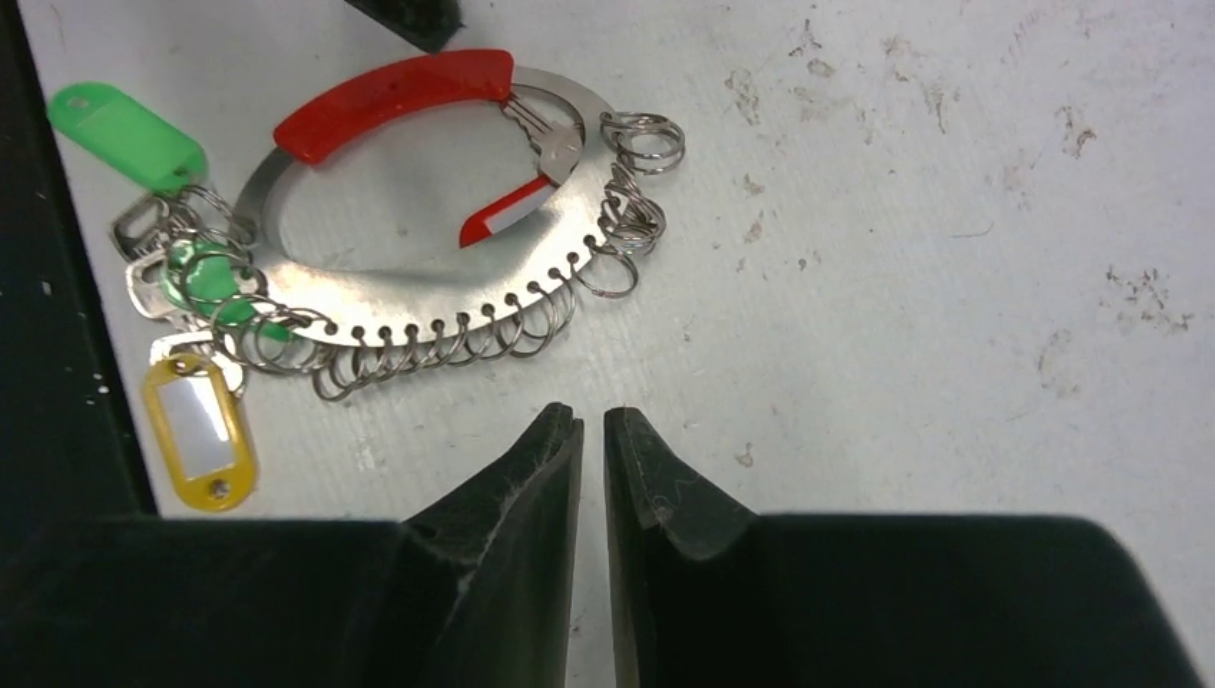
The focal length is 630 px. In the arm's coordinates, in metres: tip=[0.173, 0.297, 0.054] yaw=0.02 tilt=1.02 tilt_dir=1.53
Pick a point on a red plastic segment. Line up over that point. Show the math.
Red plastic segment: pixel (416, 85)
Where the gripper would land: (575, 423)
Error right in the image ≈ -0.055 m
Error up in the image ≈ 0.112 m
Image right, in the arm's axes = (cos(yaw), sin(yaw)) = (cos(0.02), sin(0.02)) = (1.000, 0.020)
Image up, in the arm's axes = (-sin(yaw), cos(yaw)) = (-0.020, 1.000)
Move = error right × image right + error up × image up = -0.055 × (1.000, 0.020) + 0.112 × (-0.020, 1.000) = (-0.057, 0.111) m
Goal = tip + move = (0.173, 0.297) + (-0.057, 0.111) = (0.116, 0.408) m
Length of the move = √((-0.057)² + 0.111²) = 0.125 m
Already lined up (within 0.02 m)? 0.125 ≥ 0.02, so no
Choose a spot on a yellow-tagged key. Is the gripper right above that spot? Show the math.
Yellow-tagged key: pixel (188, 397)
Where the gripper would land: (575, 423)
Error right in the image ≈ -0.120 m
Error up in the image ≈ 0.007 m
Image right, in the arm's axes = (cos(yaw), sin(yaw)) = (cos(0.02), sin(0.02)) = (1.000, 0.020)
Image up, in the arm's axes = (-sin(yaw), cos(yaw)) = (-0.020, 1.000)
Move = error right × image right + error up × image up = -0.120 × (1.000, 0.020) + 0.007 × (-0.020, 1.000) = (-0.120, 0.005) m
Goal = tip + move = (0.173, 0.297) + (-0.120, 0.005) = (0.053, 0.302) m
Length of the move = √((-0.120)² + 0.005²) = 0.120 m
Lined up (within 0.02 m)? 0.120 ≥ 0.02, so no
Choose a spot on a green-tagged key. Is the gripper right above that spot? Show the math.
Green-tagged key: pixel (95, 113)
Where the gripper would land: (575, 423)
Error right in the image ≈ -0.156 m
Error up in the image ≈ 0.098 m
Image right, in the arm's axes = (cos(yaw), sin(yaw)) = (cos(0.02), sin(0.02)) = (1.000, 0.020)
Image up, in the arm's axes = (-sin(yaw), cos(yaw)) = (-0.020, 1.000)
Move = error right × image right + error up × image up = -0.156 × (1.000, 0.020) + 0.098 × (-0.020, 1.000) = (-0.158, 0.095) m
Goal = tip + move = (0.173, 0.297) + (-0.158, 0.095) = (0.015, 0.392) m
Length of the move = √((-0.158)² + 0.095²) = 0.184 m
Lined up (within 0.02 m)? 0.184 ≥ 0.02, so no
